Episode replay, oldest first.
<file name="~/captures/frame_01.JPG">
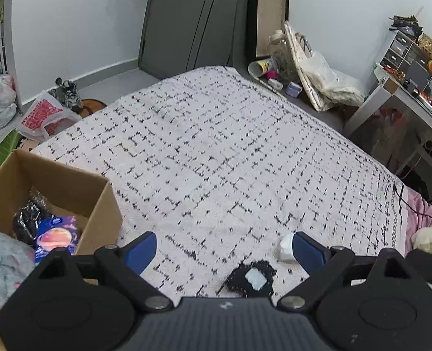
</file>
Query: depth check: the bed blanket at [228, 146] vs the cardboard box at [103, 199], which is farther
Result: bed blanket
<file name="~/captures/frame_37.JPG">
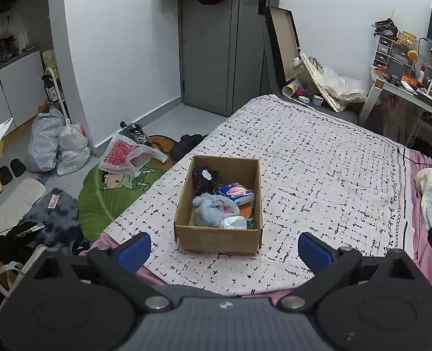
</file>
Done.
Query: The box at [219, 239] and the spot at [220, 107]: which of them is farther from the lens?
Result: spot at [220, 107]
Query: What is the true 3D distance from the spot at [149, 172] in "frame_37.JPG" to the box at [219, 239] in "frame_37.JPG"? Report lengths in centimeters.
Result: 98.2
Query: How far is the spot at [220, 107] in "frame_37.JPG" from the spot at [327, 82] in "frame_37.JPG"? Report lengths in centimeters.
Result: 98.2
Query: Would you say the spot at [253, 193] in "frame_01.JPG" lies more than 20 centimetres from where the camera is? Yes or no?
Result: yes
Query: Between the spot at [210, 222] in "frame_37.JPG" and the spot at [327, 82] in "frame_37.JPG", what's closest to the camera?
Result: spot at [210, 222] in "frame_37.JPG"
